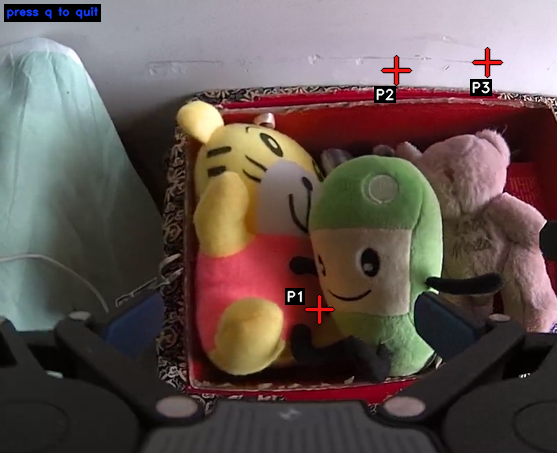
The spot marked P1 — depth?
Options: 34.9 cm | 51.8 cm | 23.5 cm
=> 23.5 cm
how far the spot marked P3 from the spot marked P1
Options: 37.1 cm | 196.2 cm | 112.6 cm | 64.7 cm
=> 37.1 cm
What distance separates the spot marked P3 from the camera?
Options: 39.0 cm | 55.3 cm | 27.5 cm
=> 39.0 cm
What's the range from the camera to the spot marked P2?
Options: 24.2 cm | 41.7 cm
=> 41.7 cm
